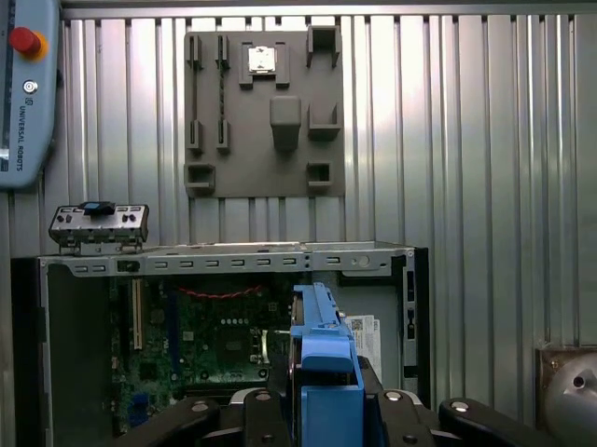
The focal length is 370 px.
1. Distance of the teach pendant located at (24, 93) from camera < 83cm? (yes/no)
Yes.
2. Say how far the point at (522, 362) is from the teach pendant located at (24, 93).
73cm.
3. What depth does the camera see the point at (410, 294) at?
32cm.
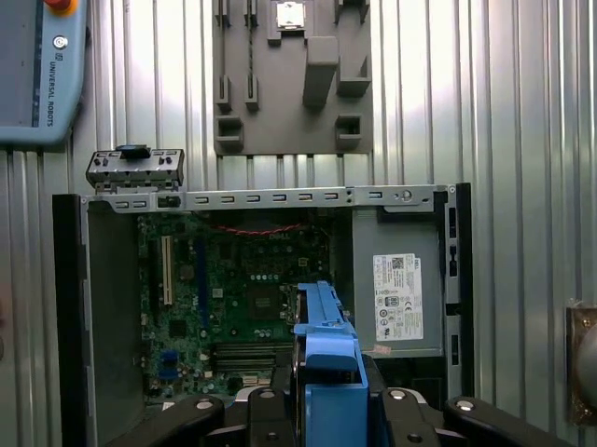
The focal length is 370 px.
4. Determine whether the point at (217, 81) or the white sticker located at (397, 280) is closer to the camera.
The white sticker located at (397, 280).
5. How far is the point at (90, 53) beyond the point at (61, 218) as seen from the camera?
17cm.
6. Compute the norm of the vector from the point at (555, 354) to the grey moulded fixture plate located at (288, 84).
51cm.
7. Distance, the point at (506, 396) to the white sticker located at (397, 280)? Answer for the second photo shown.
31cm.
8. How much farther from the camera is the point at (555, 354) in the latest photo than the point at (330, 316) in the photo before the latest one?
33cm.
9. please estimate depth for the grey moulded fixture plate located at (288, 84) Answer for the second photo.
48cm.
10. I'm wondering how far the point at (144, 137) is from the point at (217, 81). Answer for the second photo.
12cm.
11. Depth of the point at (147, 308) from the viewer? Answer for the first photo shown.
46cm.
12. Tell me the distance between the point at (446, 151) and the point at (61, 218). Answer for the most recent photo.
45cm.
